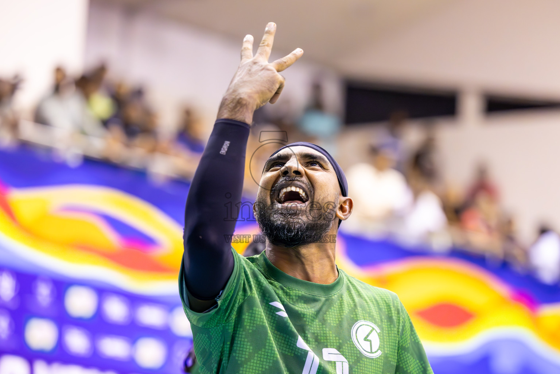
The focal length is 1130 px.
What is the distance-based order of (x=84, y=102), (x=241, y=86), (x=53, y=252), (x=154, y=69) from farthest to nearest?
(x=154, y=69) > (x=84, y=102) > (x=53, y=252) > (x=241, y=86)

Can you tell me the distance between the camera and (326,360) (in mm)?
3504

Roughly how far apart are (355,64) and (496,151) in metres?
4.26

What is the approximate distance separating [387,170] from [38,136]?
661 centimetres

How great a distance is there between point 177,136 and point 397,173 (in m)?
3.31

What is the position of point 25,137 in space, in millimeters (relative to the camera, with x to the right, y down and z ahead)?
(-1873, -361, 8312)

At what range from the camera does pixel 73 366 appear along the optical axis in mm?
7969

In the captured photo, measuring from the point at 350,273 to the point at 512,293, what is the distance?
2.40 metres

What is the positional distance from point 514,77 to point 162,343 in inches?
542

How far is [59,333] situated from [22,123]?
1.70m

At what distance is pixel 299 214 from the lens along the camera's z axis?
374 cm

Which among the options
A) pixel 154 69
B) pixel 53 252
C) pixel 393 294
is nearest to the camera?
pixel 393 294

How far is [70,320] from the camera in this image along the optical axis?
315 inches

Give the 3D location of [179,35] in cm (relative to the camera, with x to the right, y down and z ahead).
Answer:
(-184, -279, 2081)

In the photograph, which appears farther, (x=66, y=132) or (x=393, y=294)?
(x=66, y=132)

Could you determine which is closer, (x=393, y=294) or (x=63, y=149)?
(x=393, y=294)

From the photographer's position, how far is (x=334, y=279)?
4062mm

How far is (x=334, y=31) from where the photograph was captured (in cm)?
2239

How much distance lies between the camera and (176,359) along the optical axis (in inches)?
354

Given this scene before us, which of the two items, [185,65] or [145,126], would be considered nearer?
[145,126]

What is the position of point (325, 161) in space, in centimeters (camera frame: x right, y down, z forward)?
(17, -9, 414)

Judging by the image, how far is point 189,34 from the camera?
69.3 feet

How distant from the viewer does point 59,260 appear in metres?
8.09
